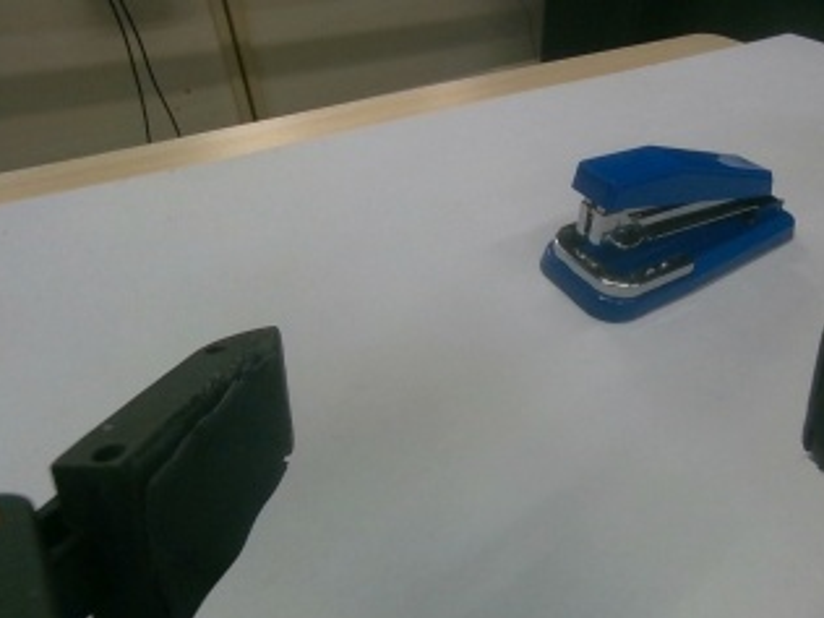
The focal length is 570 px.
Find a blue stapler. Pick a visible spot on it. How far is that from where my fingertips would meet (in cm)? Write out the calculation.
Where the fingertips would meet: at (542, 345), depth ≈ 11.2 cm
Blue stapler: at (684, 215), depth ≈ 26.0 cm
Ahead = object depth - fingertip depth = 26.0 - 11.2 = 14.8 cm
Right of the fingertips ≈ 8.0 cm
Down from the fingertips ≈ -5.1 cm
Total distance = √(ahead² + right² + down²) = √(14.8² + 8.0² + (-5.1)²) = 17.6 cm
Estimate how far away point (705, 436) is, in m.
0.20
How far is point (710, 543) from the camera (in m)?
0.17
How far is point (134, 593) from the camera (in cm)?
6.0
